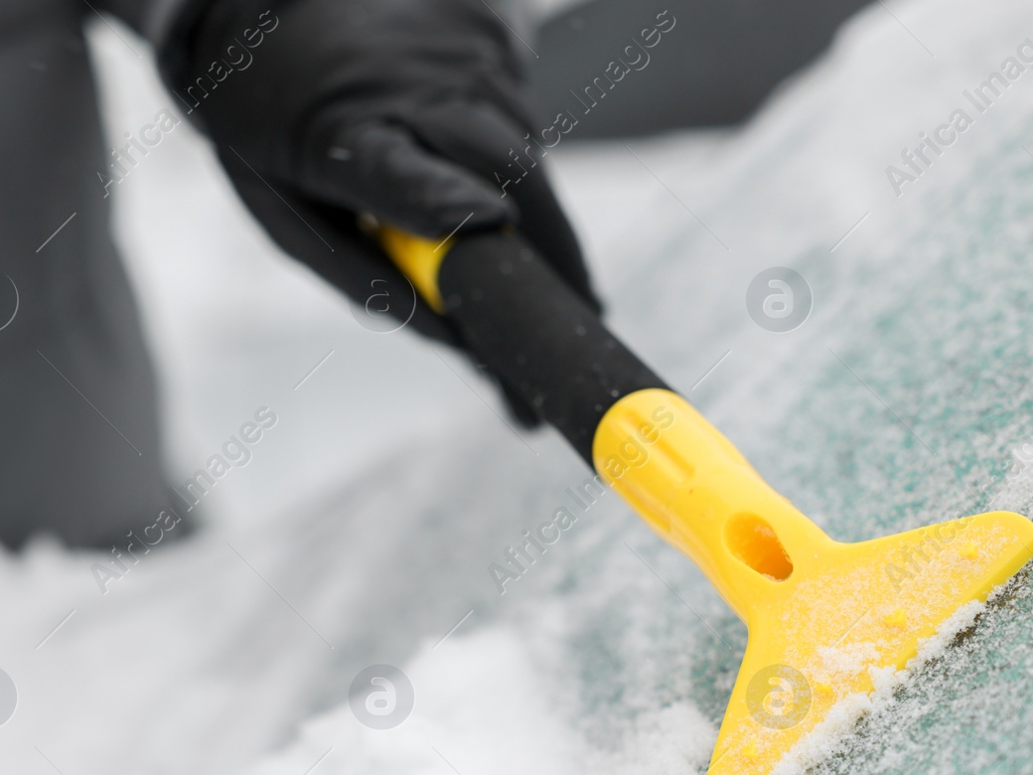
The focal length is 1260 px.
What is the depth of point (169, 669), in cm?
51.5
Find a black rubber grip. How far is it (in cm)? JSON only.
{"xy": [538, 335], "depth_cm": 36.3}
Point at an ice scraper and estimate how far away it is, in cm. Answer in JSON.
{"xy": [713, 504], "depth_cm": 32.3}
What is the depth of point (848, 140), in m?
0.520
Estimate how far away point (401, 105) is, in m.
0.448
